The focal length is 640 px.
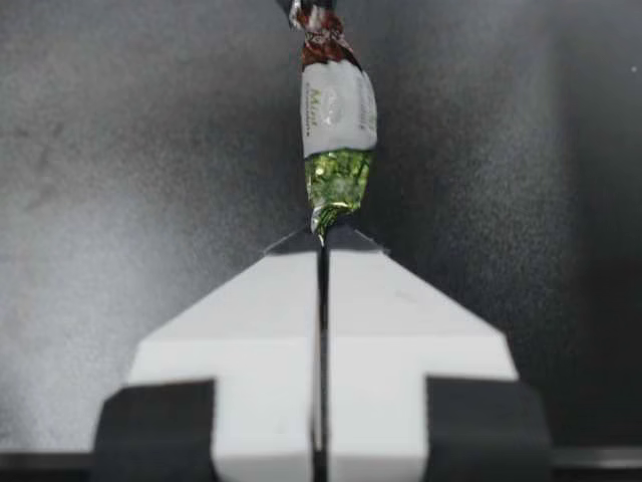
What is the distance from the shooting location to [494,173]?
37.7 cm

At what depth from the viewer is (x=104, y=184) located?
0.396m

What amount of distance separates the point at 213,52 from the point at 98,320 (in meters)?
0.184

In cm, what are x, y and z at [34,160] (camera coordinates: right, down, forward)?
(-18.0, -5.7, 40.5)

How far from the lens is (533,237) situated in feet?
1.197

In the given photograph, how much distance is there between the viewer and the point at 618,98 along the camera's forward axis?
0.383 meters

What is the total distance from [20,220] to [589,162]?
0.345 m

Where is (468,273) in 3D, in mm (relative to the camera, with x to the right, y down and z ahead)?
(85, 13, 362)

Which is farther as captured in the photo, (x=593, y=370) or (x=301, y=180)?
(x=301, y=180)

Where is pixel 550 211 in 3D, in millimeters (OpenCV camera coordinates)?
(134, -23, 368)

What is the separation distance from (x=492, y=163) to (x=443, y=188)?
0.033 m

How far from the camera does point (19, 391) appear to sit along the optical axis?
36.6 centimetres

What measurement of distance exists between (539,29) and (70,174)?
1.007ft

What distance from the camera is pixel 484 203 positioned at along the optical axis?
1.221 ft

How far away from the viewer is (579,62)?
391 millimetres

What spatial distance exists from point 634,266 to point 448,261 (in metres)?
0.102

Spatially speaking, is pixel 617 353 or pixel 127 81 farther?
pixel 127 81

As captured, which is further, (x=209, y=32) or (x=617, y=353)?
(x=209, y=32)

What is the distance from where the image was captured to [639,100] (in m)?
0.382

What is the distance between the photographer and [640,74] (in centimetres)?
38.6

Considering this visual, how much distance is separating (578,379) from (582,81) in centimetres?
17.9
